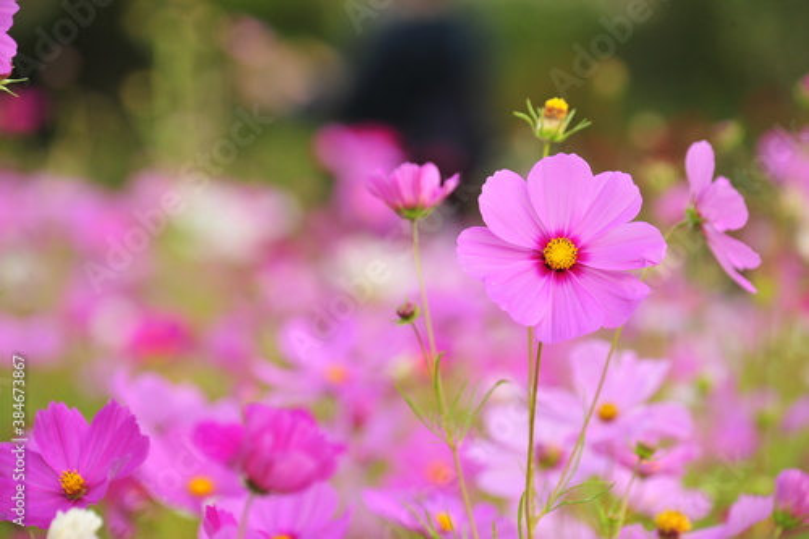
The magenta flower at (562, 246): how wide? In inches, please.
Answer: 2.6
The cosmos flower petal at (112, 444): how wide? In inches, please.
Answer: 0.8
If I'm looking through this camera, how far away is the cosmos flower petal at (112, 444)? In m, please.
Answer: 0.556
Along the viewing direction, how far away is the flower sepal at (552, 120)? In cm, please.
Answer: 57.8
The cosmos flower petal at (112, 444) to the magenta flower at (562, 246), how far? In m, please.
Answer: 0.166
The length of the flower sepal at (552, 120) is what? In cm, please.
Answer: 2.6
